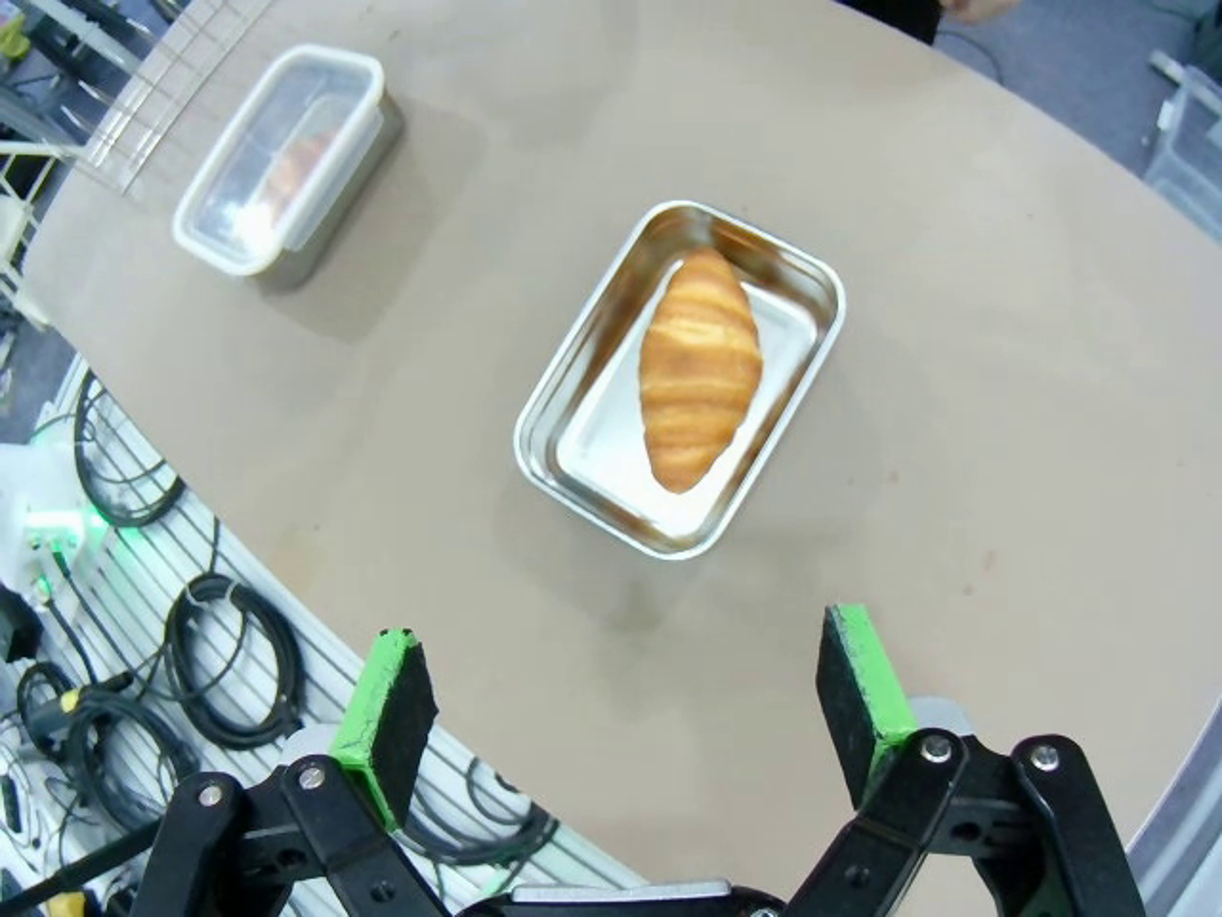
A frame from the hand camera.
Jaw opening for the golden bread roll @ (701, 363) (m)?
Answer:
approx. 0.068 m
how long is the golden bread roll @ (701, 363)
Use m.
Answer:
approx. 0.135 m
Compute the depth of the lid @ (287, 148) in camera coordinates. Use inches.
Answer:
approx. 19.5 in
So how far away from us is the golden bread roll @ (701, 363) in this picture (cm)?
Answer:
approx. 37.2 cm
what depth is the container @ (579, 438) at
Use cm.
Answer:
approx. 42.9 cm
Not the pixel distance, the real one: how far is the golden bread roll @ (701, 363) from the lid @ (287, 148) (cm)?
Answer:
approx. 40.5 cm
